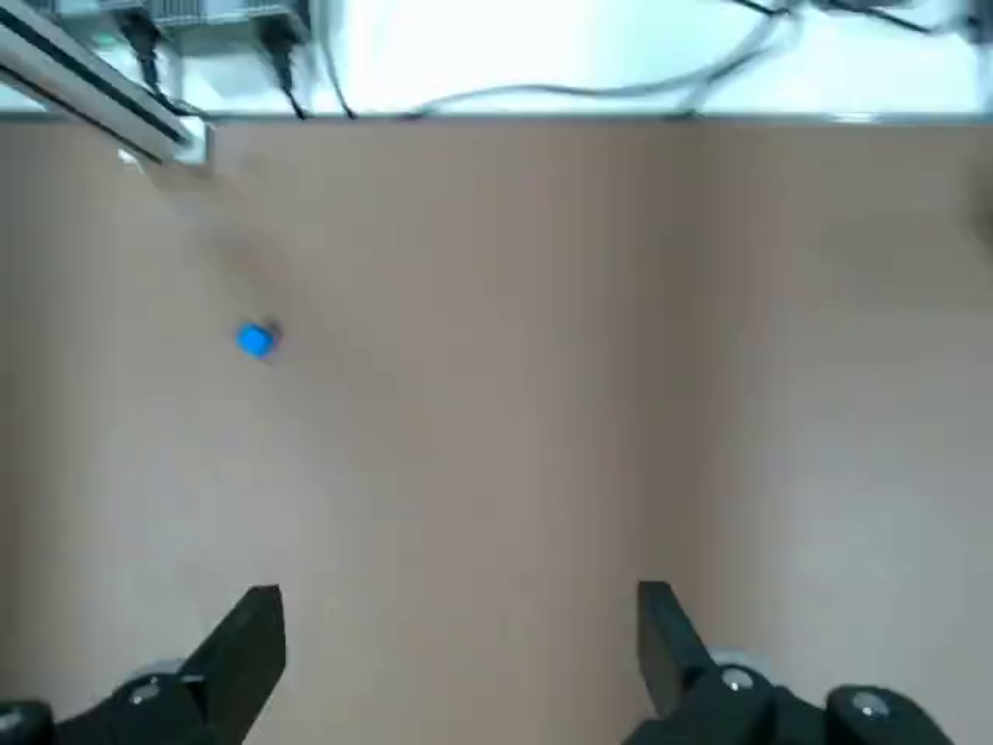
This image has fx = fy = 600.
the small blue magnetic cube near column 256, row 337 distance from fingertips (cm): 42.4
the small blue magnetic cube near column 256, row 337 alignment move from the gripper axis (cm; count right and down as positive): -20.2, -4.5
